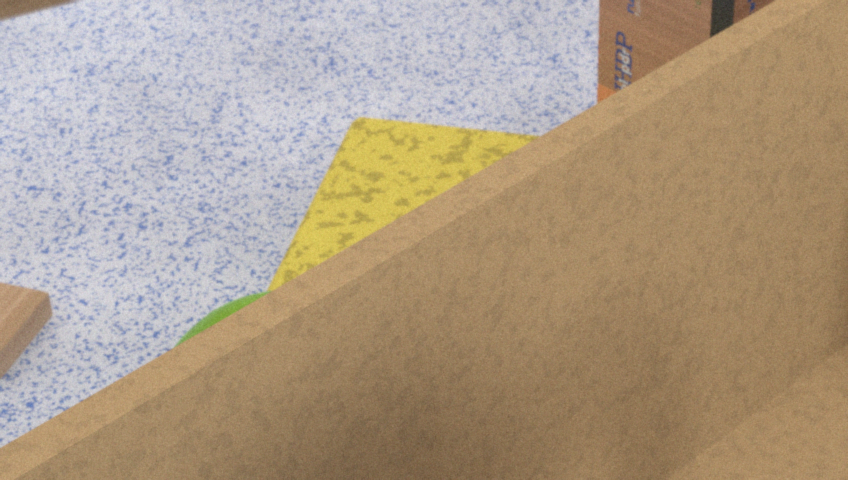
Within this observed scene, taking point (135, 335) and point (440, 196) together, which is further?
point (135, 335)

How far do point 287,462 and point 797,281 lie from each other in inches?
6.76

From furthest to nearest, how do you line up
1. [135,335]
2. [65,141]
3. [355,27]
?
[355,27] > [65,141] > [135,335]

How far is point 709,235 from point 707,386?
0.048 metres

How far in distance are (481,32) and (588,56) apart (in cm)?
4.0

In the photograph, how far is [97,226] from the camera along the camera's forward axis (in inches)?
23.49

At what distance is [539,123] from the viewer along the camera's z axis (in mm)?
634

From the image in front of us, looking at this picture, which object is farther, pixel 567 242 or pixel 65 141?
pixel 65 141

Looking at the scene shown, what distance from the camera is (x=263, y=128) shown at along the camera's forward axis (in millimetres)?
638

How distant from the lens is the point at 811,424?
0.510 meters

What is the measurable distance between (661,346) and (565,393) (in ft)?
0.110

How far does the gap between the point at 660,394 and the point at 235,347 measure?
0.149 meters

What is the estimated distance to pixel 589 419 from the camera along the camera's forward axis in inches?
17.96

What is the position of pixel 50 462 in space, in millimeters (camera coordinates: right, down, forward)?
(-64, 38, 336)

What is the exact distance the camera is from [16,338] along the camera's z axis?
541 mm

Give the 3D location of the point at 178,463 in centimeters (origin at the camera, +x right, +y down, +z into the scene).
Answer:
(-4.5, 4.1, 36.0)

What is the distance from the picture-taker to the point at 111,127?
641mm

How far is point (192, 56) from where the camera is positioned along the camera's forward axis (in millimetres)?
676

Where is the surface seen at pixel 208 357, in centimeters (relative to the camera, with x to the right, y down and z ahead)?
(-3.9, 2.1, 35.6)

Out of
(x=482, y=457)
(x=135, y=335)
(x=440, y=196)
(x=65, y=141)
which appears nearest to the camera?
(x=440, y=196)

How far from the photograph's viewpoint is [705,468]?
49.8 centimetres

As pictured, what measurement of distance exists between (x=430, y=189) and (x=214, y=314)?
0.101m
